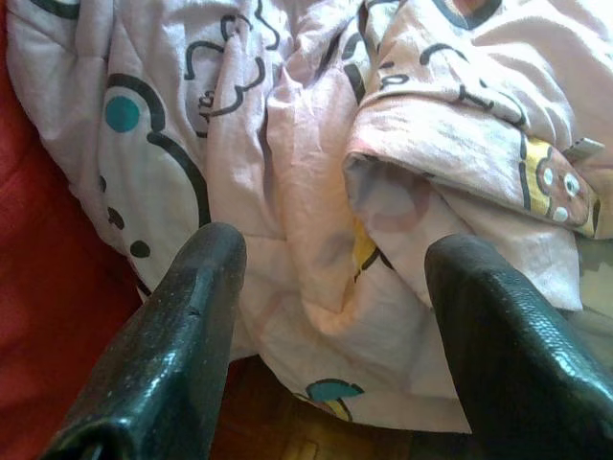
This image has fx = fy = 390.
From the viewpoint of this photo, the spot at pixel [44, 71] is 28.4 centimetres away.
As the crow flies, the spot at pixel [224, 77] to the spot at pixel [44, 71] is 13.3 centimetres.
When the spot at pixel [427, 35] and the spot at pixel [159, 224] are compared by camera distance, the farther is the spot at pixel [159, 224].
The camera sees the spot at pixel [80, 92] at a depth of 29.4 centimetres.
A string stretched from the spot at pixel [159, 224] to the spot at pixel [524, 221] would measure 26.6 centimetres.
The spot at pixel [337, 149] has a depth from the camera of 25.9 centimetres.
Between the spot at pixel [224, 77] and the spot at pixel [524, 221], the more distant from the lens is the spot at pixel [224, 77].
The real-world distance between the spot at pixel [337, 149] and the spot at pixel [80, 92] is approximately 20.3 centimetres.
